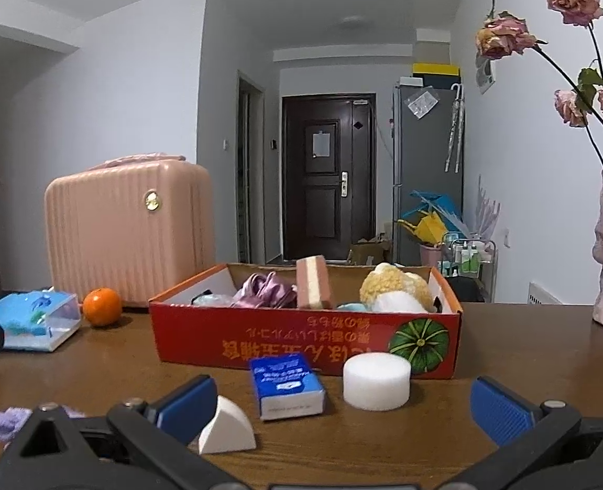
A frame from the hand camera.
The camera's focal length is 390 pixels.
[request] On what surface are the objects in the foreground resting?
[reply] A brown wooden table
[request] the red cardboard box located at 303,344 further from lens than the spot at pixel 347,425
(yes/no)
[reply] Yes.
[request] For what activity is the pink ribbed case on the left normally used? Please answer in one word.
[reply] Travel
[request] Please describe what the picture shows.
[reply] The picture shows an indoor scene in which a robotic gripper faces various items, including an open box of assorted objects, a suitcase and an orange fruit, with a dark door in the background.
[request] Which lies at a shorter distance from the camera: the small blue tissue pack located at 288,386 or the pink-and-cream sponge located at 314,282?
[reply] The small blue tissue pack.
